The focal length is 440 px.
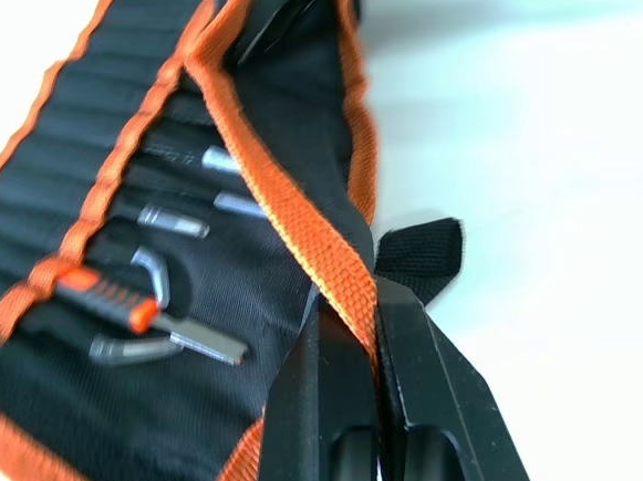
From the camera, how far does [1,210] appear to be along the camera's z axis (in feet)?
0.542

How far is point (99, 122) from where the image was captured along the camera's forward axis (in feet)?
0.567

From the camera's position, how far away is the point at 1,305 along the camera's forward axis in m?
0.144

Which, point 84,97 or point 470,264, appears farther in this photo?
point 84,97

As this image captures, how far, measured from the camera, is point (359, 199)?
13.5cm

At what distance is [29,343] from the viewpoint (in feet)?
0.456

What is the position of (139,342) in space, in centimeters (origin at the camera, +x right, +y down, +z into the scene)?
(-5.6, 3.1, 13.2)

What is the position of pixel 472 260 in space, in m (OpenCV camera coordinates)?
(0.044, 0.006, 0.127)

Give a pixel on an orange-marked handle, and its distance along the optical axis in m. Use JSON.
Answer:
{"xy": [101, 296], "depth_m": 0.138}

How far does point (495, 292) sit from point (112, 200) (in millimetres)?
130

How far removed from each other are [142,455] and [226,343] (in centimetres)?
3.8

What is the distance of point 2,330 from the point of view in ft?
0.462

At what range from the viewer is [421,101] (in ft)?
0.505

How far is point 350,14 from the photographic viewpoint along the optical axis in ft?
0.525

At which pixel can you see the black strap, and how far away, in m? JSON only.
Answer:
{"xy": [416, 257], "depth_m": 0.124}

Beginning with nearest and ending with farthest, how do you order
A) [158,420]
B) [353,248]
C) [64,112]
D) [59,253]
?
1. [353,248]
2. [158,420]
3. [59,253]
4. [64,112]

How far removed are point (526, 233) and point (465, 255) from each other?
0.018 m

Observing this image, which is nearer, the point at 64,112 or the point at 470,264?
the point at 470,264

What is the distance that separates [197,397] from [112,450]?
0.028 meters
